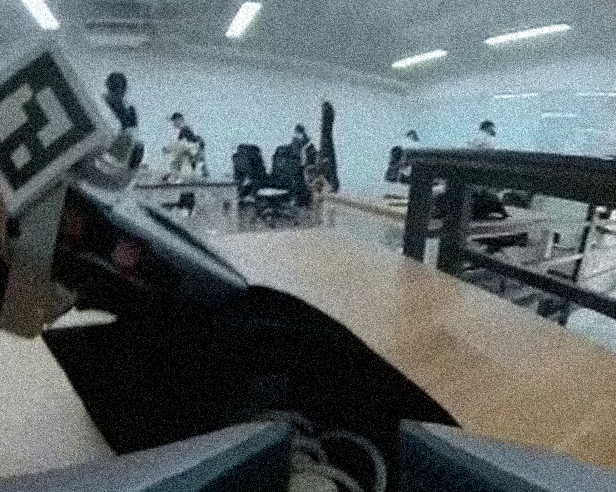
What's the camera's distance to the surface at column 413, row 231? About 34.9 inches
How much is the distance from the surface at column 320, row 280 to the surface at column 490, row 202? About 42.8 inches
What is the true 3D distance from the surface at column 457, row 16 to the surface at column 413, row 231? About 217.0 inches
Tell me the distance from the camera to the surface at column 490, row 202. About 51.8 inches
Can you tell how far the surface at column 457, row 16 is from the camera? About 175.6 inches
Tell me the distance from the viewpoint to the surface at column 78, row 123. About 5.5 inches
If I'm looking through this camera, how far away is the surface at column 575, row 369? About 12.1 inches
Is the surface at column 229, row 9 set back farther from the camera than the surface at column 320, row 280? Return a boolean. True
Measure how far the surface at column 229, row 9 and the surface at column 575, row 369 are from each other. About 254.6 inches
